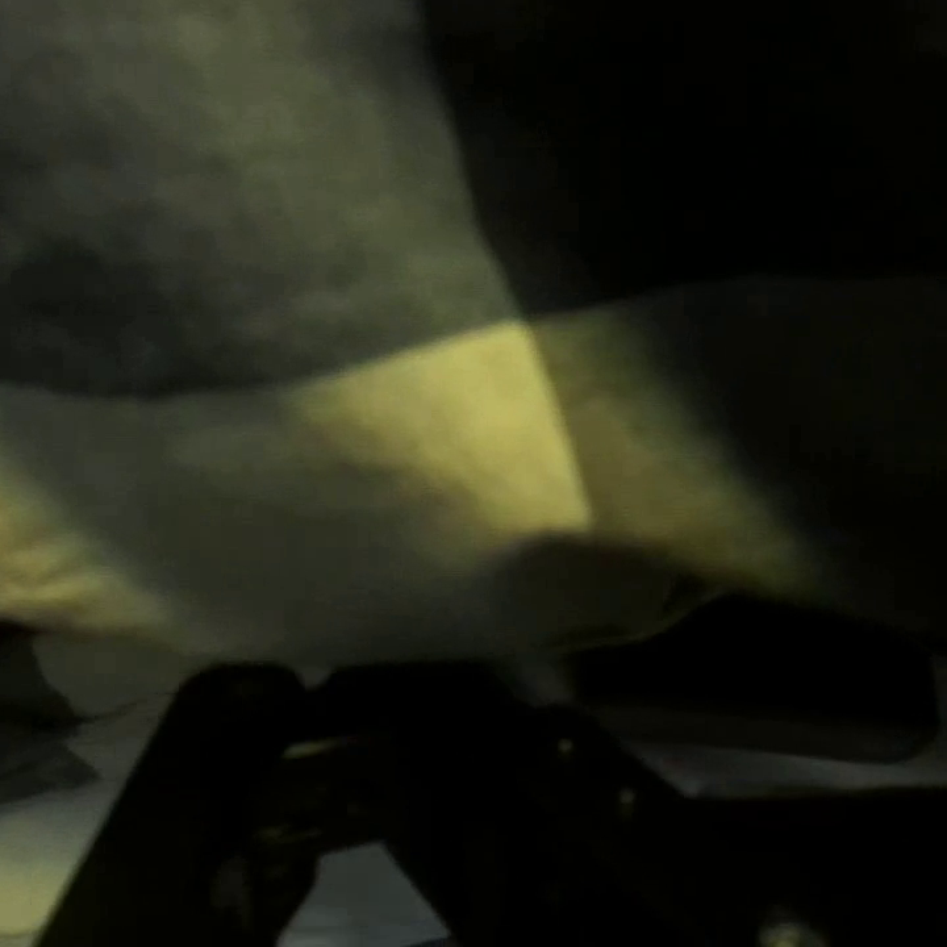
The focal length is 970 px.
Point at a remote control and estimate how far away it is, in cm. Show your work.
Pixel: (774, 683)
Opposite edges: (567, 657), (936, 692)
Size in the image = √((936 − 567)² + (692 − 657)²) = 371 px
Physical size ≈ 5.3 cm
Distance = focal length × physical size / size in the image = 970 × 5.3 / 371 = 13.9 cm
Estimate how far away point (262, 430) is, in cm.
6.7
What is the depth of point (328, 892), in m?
0.166
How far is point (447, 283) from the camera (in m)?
0.064
